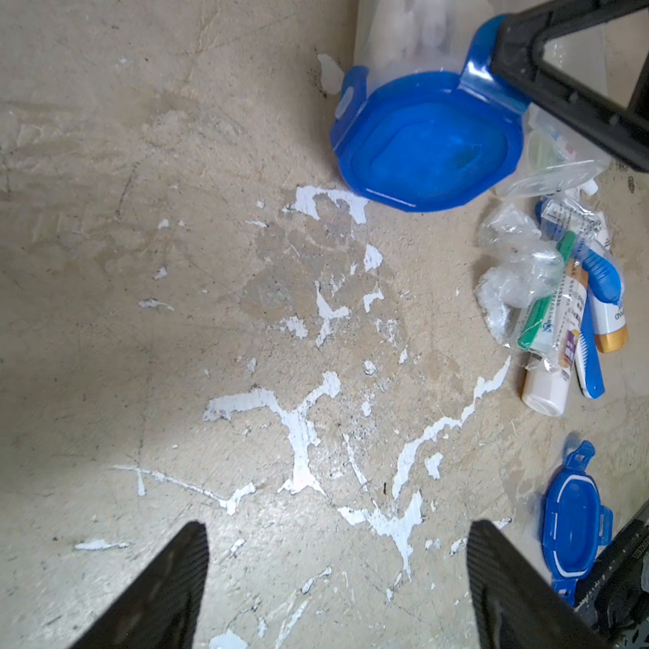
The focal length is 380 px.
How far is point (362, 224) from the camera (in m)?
0.22
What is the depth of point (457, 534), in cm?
25.0
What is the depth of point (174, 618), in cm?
7.7
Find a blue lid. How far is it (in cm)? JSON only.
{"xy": [426, 141], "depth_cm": 16.8}
